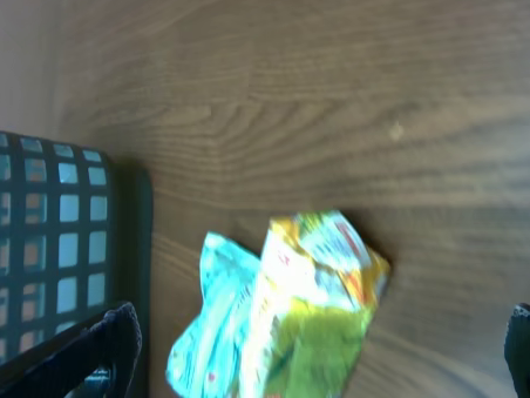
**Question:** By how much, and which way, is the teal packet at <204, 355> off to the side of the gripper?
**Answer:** Looks like 7.7 cm to the left.

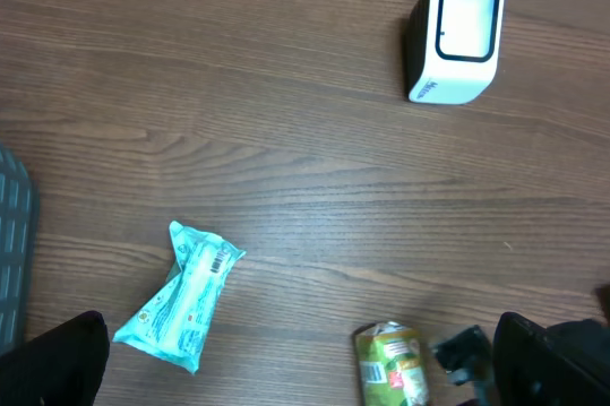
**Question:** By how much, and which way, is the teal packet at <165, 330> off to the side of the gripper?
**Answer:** Looks like 11.8 cm to the left.

